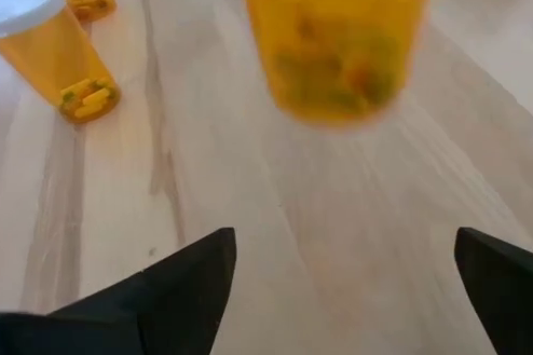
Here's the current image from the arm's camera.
The arm brings its fingertips to the white cap at (9,8) by translating the gripper one hundred fifty-two millimetres to the left, seventy-four millimetres up and eighty-four millimetres forward.
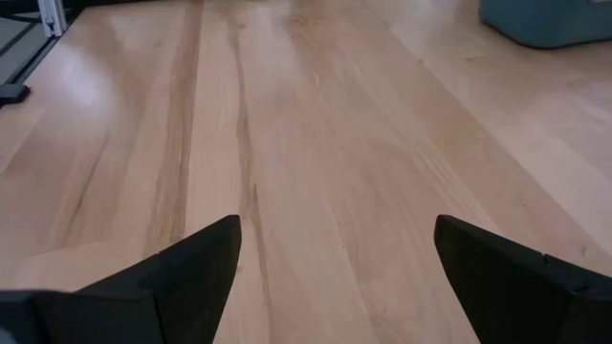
The arm brings its fingertips to the teal bin at (542,23) by translating the gripper two hundred thirty millimetres to the right, eighty-nine millimetres up and two hundred fifty-three millimetres forward.
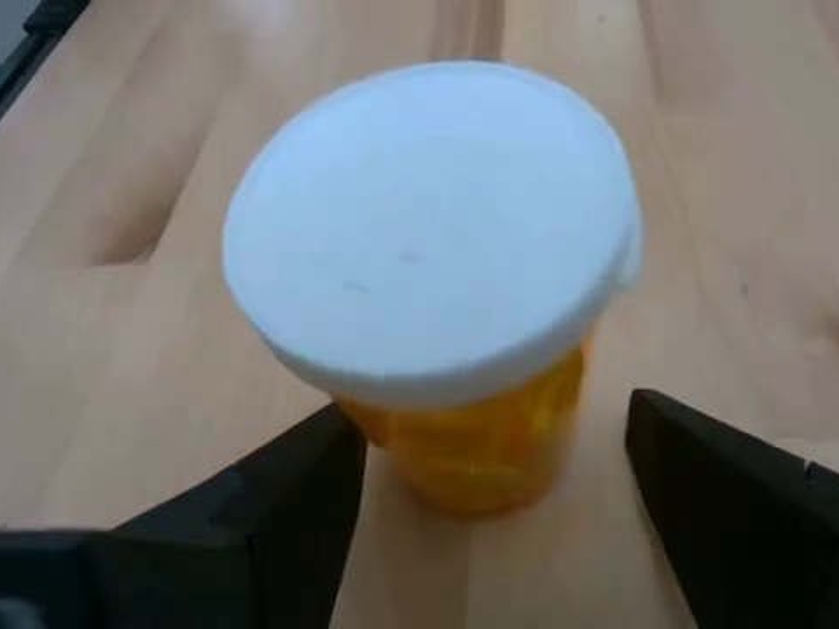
The arm brings its fingertips to the white cap at (434,228) by translating the gripper eleven millimetres to the left, forty-four millimetres up and thirty-nine millimetres back.
